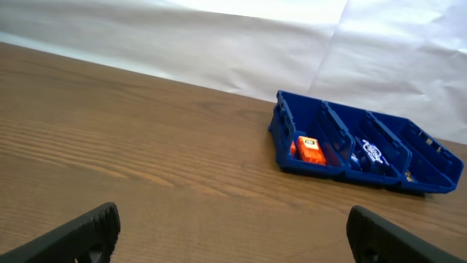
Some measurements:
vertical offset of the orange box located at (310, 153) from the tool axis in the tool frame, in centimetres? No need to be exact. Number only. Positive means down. 14
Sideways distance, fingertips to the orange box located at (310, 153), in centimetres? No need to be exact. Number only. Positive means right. 12
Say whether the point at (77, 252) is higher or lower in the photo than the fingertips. lower
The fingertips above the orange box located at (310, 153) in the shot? no
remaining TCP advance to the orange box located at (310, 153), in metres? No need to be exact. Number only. 0.28
